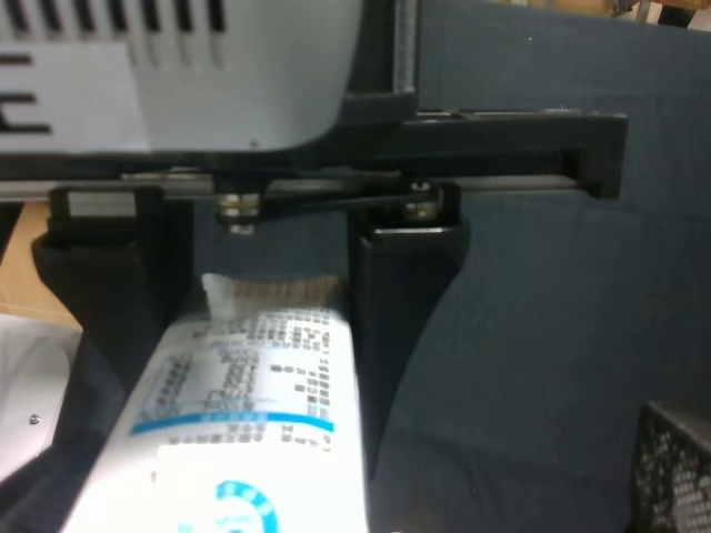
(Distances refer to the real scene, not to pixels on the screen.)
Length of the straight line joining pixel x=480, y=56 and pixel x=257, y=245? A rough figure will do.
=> 203 mm.
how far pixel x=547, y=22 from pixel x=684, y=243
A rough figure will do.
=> 179 mm.
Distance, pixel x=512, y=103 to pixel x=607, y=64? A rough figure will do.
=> 71 mm.
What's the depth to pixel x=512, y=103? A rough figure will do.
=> 465 mm.
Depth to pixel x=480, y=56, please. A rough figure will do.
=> 473 mm.
